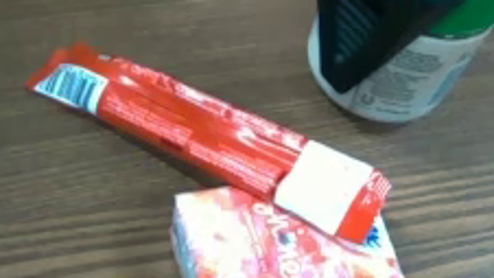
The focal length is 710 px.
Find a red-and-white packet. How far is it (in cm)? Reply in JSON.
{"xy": [291, 171], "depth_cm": 25.1}
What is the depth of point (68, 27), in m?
0.32
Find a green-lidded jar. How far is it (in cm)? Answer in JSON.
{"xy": [403, 90], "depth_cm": 29.1}
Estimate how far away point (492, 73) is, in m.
0.35
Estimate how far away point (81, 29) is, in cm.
31.7
